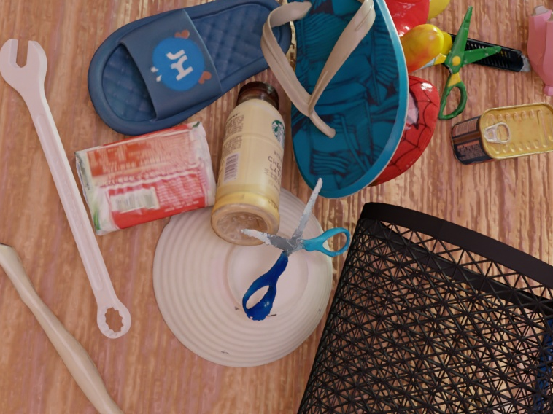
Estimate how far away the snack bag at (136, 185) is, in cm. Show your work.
Edge pixels: (83, 195), (212, 162)
True span across the view ≈ 11.8 cm
Apparent span = √((212 - 83)² + (195 - 162)²) = 133 px
Focal length ≈ 670 px
Distance = focal length · true span / apparent span = 670 · 11.8 / 133 = 59.4 cm
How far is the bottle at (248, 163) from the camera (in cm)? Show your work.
Edge pixels: (253, 81), (244, 245)
True span across the view ≈ 14.6 cm
Apparent span = √((253 - 244)² + (245 - 81)²) = 164 px
Distance = focal length · true span / apparent span = 670 · 14.6 / 164 = 59.6 cm
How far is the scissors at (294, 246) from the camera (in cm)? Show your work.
Edge pixels: (241, 303), (349, 231)
True span across the view ≈ 10.6 cm
Apparent span = √((349 - 241)² + (303 - 231)²) = 130 px
Distance = focal length · true span / apparent span = 670 · 10.6 / 130 = 54.6 cm
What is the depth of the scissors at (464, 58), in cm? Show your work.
Edge pixels: (469, 6), (441, 119)
True span across the view ≈ 12.5 cm
Apparent span = √((469 - 441)² + (119 - 6)²) = 116 px
Distance = focal length · true span / apparent span = 670 · 12.5 / 116 = 72.2 cm
